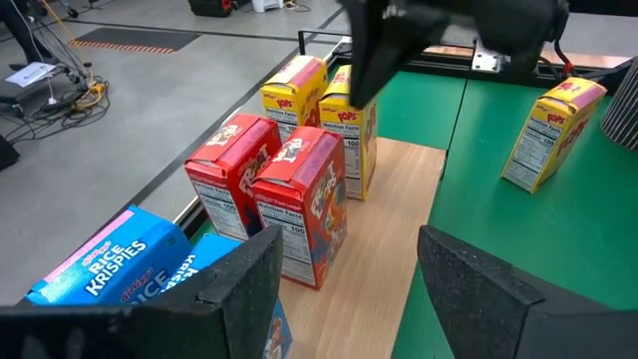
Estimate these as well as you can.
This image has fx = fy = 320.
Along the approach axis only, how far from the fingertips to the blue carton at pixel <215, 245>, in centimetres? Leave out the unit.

5.9

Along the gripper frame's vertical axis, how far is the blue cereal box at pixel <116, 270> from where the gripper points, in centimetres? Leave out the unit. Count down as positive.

4.8

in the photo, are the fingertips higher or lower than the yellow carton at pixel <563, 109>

lower

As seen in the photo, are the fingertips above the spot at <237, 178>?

no

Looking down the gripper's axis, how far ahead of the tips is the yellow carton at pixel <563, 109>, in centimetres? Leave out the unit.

24.4

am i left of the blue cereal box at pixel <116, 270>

no

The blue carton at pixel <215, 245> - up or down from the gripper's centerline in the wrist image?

down

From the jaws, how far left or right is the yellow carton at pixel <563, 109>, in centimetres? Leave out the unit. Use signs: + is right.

24.1

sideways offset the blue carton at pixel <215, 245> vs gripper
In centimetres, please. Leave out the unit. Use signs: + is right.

-6.9

